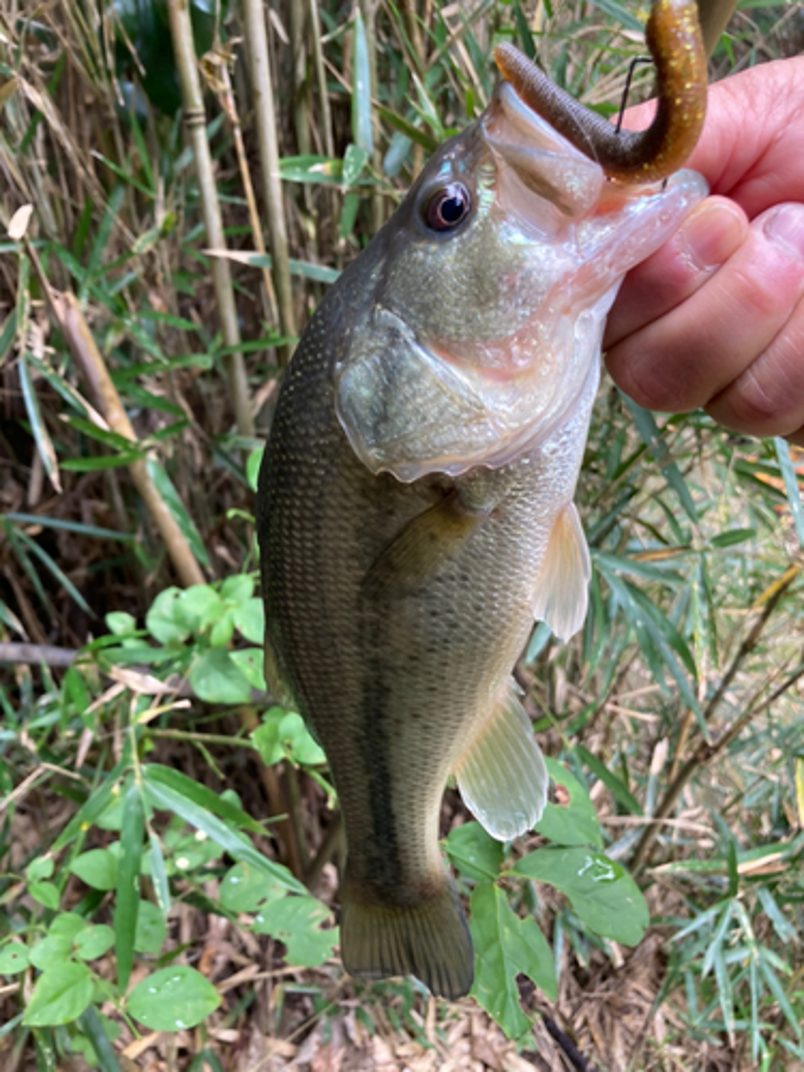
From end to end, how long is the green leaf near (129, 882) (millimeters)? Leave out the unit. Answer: 90
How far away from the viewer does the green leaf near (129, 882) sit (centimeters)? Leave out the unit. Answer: 37.4
